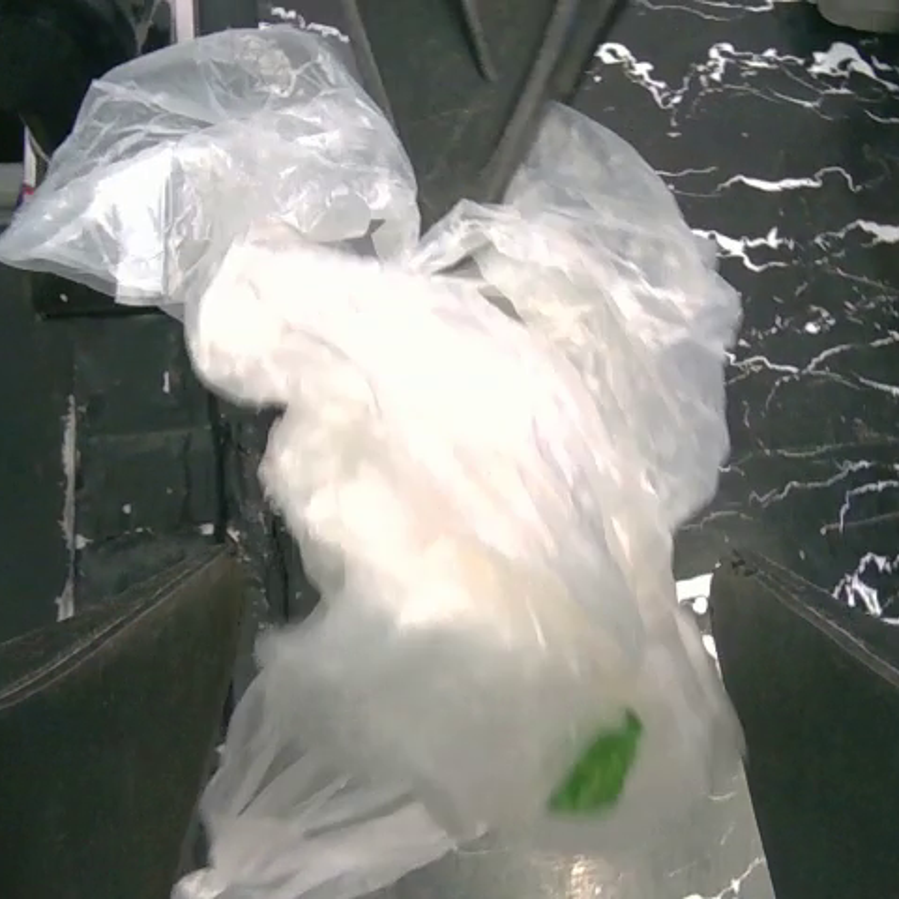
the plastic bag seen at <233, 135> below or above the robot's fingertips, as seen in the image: Above.
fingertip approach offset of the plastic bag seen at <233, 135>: 5.9cm.
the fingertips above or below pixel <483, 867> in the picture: Above.
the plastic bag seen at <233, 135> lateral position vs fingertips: 4.3cm to the left.
